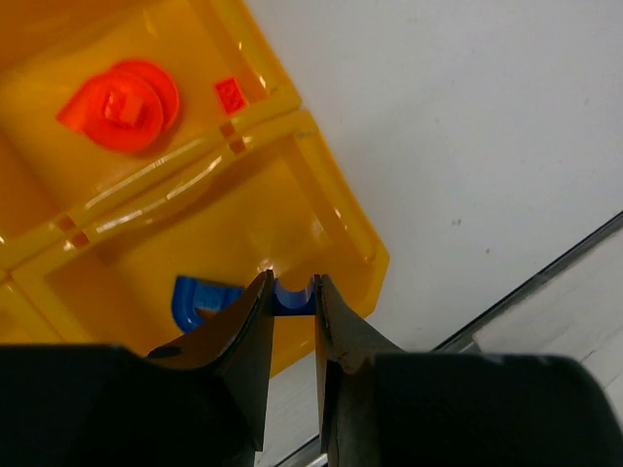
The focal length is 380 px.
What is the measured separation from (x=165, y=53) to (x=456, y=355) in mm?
269

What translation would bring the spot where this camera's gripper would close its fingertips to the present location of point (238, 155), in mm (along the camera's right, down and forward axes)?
(-30, -58, 42)

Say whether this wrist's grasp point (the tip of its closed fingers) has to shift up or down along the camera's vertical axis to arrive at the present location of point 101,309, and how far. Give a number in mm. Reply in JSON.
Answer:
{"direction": "down", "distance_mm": 23}

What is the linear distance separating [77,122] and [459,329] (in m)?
0.317

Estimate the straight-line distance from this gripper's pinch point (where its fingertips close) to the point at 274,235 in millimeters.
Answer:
130

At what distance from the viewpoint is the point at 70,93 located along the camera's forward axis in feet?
0.773

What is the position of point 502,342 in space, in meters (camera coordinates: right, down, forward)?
(0.168, 0.093, 0.330)

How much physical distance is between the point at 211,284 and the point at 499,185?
0.808 ft

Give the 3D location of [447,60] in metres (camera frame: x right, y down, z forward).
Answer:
(0.107, -0.137, 0.296)

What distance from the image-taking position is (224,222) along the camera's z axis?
0.267m

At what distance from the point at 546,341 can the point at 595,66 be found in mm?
245

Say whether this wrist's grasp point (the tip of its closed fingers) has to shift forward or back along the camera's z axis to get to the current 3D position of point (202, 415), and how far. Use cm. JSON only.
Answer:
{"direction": "back", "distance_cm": 10.1}

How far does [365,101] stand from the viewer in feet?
0.933

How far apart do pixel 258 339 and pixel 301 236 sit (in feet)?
0.650

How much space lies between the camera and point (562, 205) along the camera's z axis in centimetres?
33.6

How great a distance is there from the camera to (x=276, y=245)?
277mm

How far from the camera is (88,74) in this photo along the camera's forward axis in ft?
0.776

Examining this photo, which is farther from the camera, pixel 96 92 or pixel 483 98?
pixel 483 98

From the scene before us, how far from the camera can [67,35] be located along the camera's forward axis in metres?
0.227

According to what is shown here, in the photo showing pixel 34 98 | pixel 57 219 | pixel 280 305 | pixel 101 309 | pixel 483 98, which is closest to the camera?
pixel 280 305

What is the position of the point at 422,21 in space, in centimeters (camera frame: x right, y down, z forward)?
(8.6, -16.3, 28.8)

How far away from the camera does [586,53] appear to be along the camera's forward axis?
12.78 inches

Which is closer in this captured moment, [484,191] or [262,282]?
[262,282]

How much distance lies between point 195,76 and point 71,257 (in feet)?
0.461

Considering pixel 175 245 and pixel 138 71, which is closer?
pixel 138 71

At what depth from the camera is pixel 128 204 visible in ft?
0.597

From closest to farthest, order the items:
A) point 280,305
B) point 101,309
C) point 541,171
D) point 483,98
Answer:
point 280,305, point 101,309, point 483,98, point 541,171
